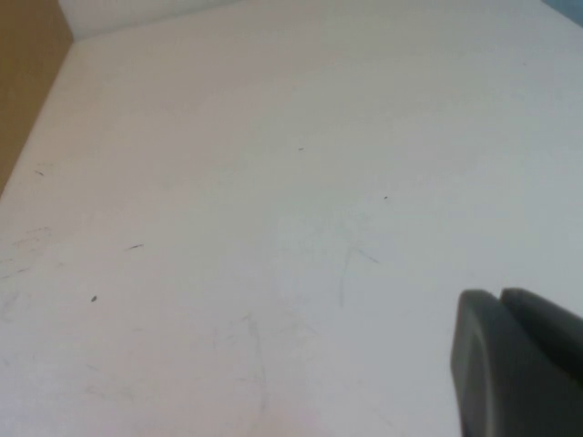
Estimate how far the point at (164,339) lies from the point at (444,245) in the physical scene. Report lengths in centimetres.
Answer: 16.8
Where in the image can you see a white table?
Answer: (273,183)
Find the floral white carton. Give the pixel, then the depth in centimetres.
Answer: No floral white carton in view.
